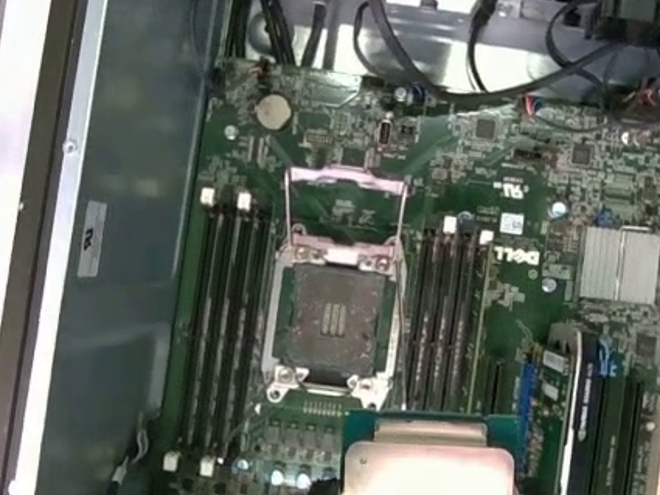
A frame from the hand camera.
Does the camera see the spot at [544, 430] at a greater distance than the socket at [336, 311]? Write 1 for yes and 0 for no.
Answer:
0
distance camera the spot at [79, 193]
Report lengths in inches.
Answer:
8.6 in
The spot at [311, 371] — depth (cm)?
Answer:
35.6 cm
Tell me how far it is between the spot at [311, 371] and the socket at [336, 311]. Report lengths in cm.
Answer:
3.8 cm
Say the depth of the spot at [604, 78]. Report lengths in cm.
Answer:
34.2 cm
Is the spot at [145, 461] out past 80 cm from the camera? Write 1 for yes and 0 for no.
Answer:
0
